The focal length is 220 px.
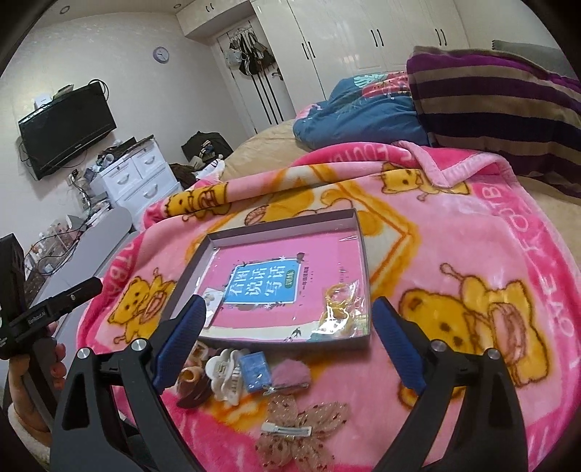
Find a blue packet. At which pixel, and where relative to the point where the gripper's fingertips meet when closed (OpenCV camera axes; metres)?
[256,370], offset (-0.037, 0.106, 0.083)

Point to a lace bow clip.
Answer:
[301,425]

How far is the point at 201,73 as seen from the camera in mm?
2152

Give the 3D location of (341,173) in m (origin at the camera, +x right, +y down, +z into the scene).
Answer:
(0.121, -0.155, 0.491)

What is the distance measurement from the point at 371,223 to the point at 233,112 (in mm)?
3284

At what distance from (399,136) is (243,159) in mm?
750

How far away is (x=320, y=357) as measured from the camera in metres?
0.226

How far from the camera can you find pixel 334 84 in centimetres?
202.2

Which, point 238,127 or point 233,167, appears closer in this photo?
point 233,167

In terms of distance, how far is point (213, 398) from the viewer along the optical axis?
0.699 ft

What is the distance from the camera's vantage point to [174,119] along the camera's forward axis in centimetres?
187.0

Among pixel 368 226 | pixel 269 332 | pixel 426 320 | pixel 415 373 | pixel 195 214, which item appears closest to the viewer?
pixel 415 373

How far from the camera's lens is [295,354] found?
9.38 inches

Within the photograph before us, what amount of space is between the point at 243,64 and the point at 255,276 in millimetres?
3280

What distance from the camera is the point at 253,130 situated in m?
3.187

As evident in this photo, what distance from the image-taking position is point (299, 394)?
198 millimetres

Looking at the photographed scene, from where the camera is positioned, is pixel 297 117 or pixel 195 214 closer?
pixel 195 214

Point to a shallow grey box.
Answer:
(366,275)

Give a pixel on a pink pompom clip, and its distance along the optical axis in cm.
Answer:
(290, 374), 19.4 cm

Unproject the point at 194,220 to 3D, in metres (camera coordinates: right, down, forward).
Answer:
(-0.257, -0.051, 0.568)

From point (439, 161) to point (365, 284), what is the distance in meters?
0.365
